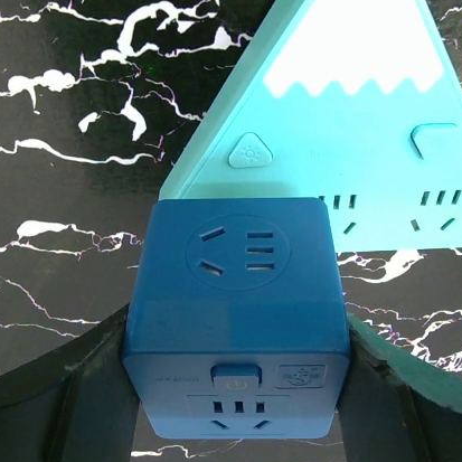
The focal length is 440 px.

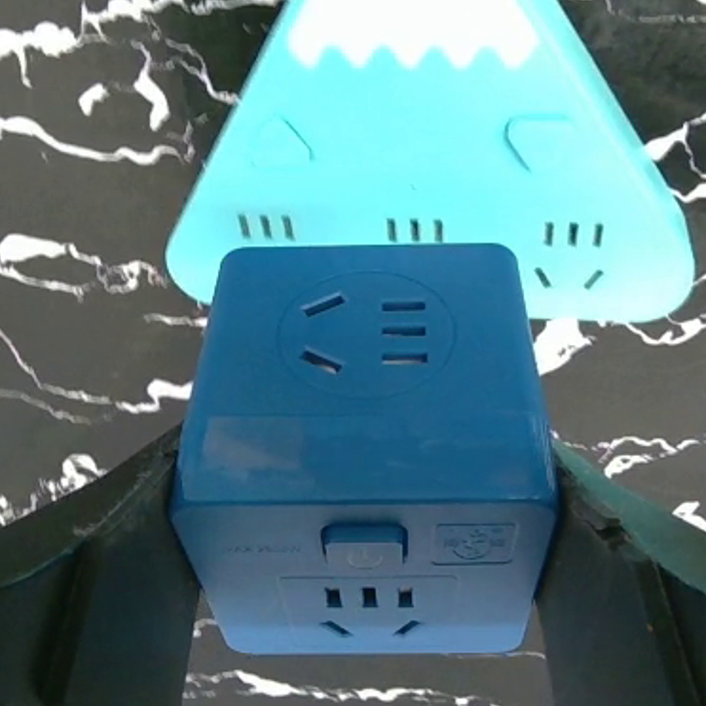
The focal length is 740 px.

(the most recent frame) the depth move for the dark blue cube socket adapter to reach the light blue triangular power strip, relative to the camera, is farther
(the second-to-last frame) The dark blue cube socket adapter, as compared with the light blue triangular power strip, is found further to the left in the image.
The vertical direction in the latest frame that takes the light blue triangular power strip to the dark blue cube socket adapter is down.
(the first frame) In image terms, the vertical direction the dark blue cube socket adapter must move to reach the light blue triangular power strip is up.
